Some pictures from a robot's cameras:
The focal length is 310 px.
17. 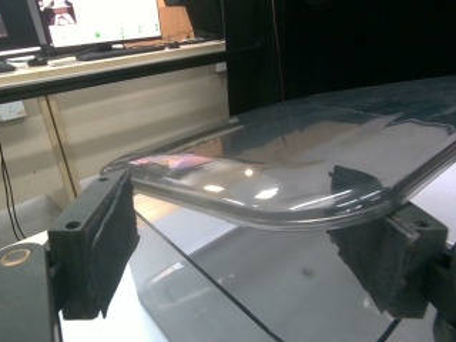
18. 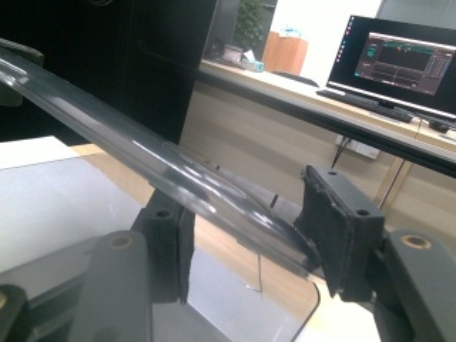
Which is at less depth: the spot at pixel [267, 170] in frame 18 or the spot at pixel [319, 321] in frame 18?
spot at pixel [319, 321] in frame 18
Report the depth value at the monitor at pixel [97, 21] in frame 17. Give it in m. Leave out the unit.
1.5
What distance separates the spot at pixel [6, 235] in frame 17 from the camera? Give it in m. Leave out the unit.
1.4
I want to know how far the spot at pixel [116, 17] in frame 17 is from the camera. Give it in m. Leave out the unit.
1.5
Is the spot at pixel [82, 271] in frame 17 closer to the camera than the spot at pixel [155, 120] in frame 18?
Yes.
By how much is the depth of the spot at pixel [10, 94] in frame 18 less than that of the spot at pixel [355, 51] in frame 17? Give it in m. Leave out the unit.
1.1
